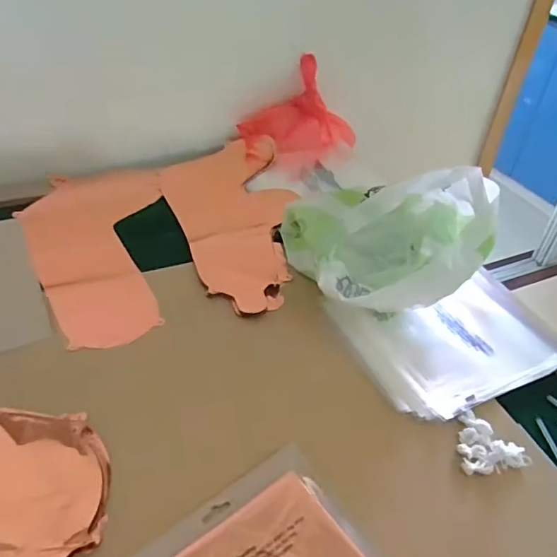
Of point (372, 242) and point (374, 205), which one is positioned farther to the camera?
point (372, 242)

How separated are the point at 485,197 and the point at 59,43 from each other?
695 mm

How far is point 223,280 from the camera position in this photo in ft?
2.30

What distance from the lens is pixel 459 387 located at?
594 millimetres

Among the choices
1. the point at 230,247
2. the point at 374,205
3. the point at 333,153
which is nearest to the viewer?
the point at 374,205

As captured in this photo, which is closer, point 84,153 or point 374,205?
point 374,205

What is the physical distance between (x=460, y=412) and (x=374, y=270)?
24.8 cm

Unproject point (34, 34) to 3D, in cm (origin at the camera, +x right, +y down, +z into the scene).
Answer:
(-38.1, -38.0, 79.7)

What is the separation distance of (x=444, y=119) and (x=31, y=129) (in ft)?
3.46

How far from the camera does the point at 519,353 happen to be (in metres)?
0.64

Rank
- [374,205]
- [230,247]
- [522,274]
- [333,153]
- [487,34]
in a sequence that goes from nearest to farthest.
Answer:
[374,205]
[230,247]
[333,153]
[487,34]
[522,274]

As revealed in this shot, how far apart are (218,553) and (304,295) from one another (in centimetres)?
34.7

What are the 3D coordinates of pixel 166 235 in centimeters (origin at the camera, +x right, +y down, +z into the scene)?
(-17.2, -6.7, 78.6)

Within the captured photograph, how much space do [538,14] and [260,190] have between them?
2.838 ft

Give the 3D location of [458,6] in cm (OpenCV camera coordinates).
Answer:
(44.2, -66.9, 125.4)

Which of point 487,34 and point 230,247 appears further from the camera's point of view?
point 487,34

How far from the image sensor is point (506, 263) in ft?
6.73

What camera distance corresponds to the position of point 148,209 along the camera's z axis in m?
0.85

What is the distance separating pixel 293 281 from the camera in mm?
718

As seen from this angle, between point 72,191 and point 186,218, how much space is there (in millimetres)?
209

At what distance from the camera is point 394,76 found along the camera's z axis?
4.641ft

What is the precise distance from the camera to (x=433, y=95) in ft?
4.56

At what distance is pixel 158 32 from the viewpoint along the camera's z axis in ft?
2.87
